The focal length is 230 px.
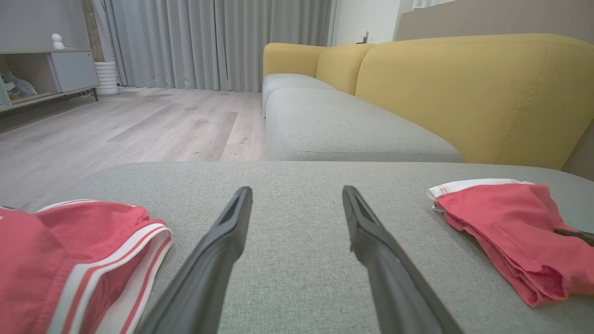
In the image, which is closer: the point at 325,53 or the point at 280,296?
the point at 280,296

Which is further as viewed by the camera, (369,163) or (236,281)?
(369,163)

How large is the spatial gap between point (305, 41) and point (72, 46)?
2764mm

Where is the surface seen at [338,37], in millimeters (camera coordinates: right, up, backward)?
(525, 1753, -2794)

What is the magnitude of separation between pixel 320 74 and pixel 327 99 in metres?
1.46

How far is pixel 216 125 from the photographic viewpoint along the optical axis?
1.81 meters

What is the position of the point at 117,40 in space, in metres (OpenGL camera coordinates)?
(-2.386, 1.824, -2.886)

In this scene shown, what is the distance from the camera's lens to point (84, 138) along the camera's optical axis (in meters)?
1.38

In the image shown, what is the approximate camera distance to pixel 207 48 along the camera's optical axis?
3112 millimetres

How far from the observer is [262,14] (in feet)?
9.94

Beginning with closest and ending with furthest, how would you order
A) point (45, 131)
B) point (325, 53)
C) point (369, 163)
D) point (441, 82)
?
point (369, 163)
point (441, 82)
point (45, 131)
point (325, 53)

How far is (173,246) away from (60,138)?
5.951 feet

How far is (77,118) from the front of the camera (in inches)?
67.95

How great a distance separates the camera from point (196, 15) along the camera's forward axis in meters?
2.91

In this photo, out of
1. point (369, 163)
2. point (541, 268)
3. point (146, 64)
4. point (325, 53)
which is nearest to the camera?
point (541, 268)

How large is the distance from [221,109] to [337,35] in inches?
71.31

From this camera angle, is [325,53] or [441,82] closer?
[441,82]

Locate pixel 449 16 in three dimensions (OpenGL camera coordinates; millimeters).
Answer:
(806, 852, -1145)

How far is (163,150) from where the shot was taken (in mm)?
1302

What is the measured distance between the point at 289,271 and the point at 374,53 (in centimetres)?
149.6

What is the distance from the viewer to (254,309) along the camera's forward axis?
172 mm

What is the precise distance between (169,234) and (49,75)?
2.57 metres

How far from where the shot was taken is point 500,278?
0.21 metres
